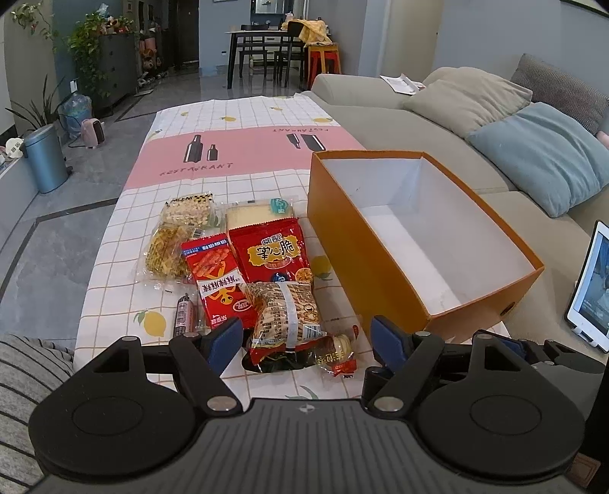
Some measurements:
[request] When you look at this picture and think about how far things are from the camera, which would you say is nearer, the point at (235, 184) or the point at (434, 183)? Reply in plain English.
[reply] the point at (434, 183)
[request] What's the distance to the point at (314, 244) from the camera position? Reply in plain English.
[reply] About 41.9cm from the camera.
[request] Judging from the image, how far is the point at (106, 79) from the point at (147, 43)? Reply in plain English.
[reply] approx 250.1cm
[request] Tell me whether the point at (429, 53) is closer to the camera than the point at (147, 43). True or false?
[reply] true
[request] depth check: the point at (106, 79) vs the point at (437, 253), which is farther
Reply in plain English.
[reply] The point at (106, 79) is further away.
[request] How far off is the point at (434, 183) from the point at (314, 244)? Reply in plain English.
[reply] Estimated: 23.0cm.
